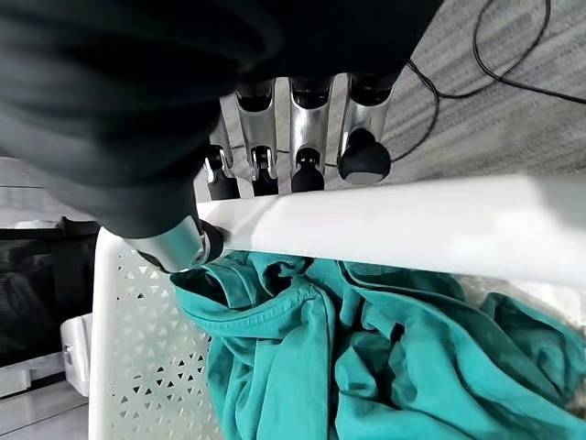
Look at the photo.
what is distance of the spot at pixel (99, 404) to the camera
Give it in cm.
19.3 cm
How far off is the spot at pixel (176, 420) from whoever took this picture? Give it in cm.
22.4 cm
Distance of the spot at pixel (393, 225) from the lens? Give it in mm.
73 mm
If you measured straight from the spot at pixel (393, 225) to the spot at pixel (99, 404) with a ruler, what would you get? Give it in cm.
22.4 cm
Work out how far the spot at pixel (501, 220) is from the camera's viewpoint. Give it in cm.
6.0 cm
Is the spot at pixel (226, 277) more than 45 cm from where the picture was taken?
no
